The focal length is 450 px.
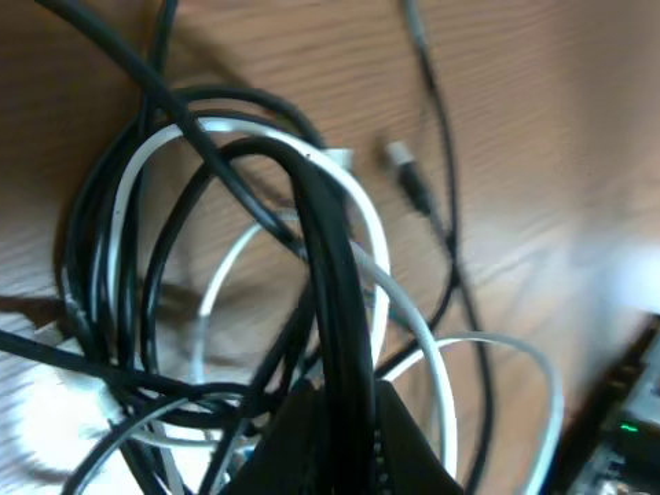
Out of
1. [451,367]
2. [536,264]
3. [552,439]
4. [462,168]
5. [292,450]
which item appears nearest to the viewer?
[292,450]

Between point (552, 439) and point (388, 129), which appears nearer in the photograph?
point (388, 129)

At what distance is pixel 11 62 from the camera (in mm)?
117

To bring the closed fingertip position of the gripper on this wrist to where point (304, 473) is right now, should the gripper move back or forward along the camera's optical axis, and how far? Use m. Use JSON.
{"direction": "back", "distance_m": 0.034}

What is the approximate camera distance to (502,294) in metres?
0.29

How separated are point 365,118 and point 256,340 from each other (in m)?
0.10

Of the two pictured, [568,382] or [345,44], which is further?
[568,382]

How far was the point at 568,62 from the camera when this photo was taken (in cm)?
30.2

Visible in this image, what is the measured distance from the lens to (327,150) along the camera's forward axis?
0.596 feet

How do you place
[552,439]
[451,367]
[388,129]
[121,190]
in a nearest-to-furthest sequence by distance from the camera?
[121,190] < [388,129] < [451,367] < [552,439]

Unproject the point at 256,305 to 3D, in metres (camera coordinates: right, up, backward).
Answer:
(-0.028, -0.023, -0.175)

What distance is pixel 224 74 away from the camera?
0.15 meters

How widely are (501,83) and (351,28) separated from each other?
0.381 feet

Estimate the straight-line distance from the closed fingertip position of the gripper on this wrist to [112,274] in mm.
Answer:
79

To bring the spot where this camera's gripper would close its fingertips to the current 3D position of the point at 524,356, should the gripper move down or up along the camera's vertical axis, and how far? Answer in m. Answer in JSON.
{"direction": "down", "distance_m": 0.048}

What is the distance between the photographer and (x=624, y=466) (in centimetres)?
39.6

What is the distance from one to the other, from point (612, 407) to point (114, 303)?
47.6 cm

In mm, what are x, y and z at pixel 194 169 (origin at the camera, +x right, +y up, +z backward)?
(-45, 26, -151)

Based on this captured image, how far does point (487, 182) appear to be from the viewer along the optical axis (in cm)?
26.1

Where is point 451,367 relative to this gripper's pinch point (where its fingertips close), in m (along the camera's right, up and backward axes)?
(0.071, -0.039, -0.173)

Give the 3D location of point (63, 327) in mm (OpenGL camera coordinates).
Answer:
(-78, -24, -133)

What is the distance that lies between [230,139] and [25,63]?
0.06 meters

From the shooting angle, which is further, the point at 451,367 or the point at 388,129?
the point at 451,367

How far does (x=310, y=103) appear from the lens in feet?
0.58

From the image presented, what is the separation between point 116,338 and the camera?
0.13m

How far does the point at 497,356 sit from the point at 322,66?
22.6cm

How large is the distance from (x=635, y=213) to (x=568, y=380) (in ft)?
0.61
